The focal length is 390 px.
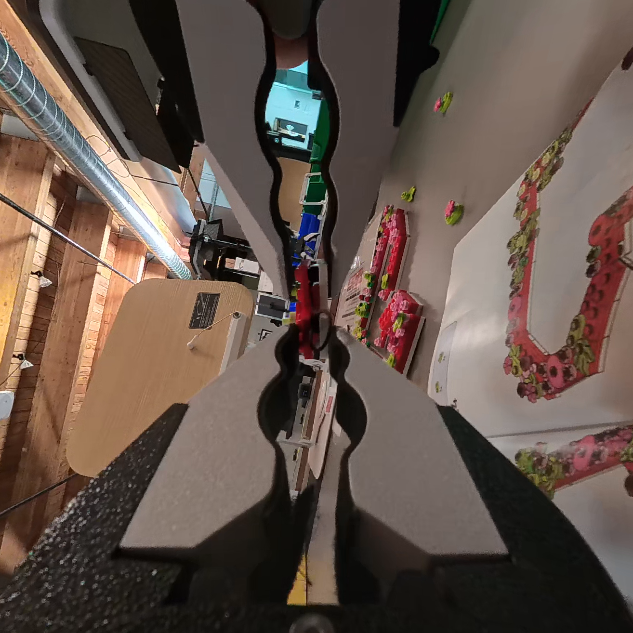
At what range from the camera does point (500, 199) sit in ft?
0.698

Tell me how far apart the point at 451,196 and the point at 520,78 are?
0.239 feet

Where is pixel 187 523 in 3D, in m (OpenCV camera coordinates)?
(-0.023, 0.037, 0.063)

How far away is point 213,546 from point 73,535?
2.4 centimetres

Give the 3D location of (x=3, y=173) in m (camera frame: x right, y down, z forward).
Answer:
(-2.588, -1.132, 3.341)

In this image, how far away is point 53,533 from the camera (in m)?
0.060

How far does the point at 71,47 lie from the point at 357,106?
0.531m

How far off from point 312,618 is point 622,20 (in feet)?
0.692

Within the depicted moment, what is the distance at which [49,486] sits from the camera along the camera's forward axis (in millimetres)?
3864

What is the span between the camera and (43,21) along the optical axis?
0.467m

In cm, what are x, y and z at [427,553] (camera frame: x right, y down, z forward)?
(1.8, 3.9, 5.9)

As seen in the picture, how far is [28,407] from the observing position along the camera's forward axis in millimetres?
4128

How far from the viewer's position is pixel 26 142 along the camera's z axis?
3409 millimetres

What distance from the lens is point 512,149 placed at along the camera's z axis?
0.214m

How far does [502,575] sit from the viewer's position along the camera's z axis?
0.056m

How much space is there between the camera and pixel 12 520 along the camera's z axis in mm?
3950
